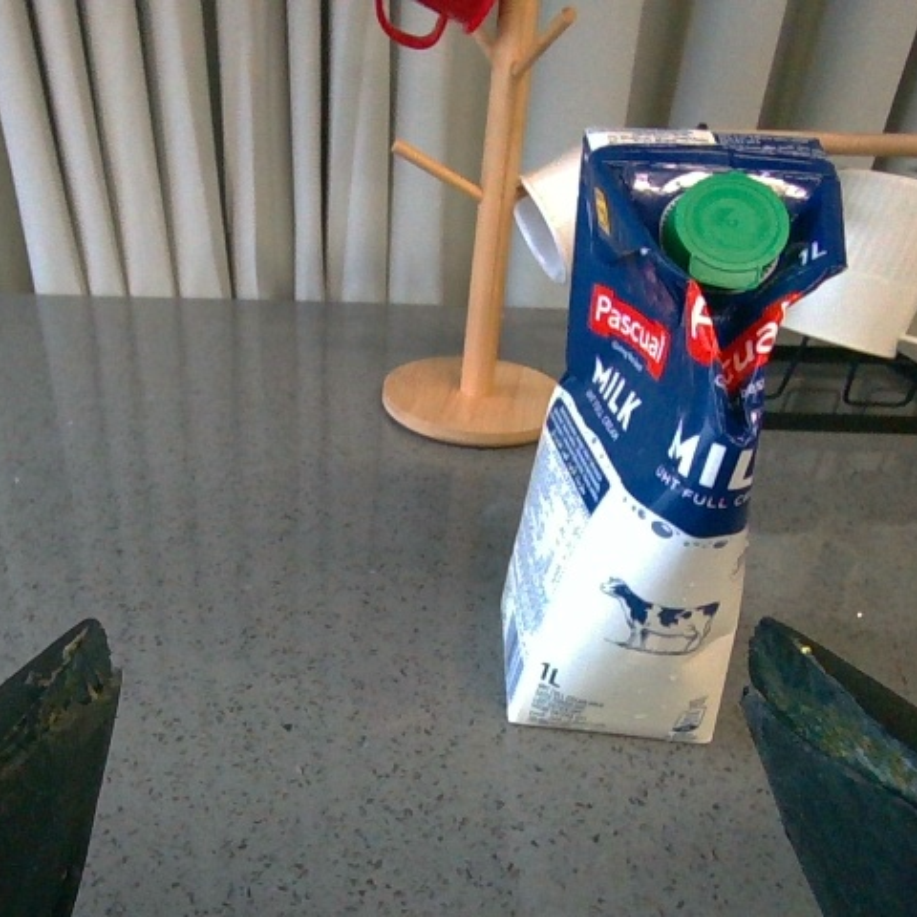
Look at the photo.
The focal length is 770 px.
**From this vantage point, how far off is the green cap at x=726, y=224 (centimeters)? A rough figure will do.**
20 centimeters.

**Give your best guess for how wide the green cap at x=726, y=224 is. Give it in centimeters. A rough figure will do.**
3 centimeters.

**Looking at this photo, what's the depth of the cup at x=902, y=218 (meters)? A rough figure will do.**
0.43 meters.

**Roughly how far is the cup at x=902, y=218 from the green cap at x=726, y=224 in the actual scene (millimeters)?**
323 millimeters.

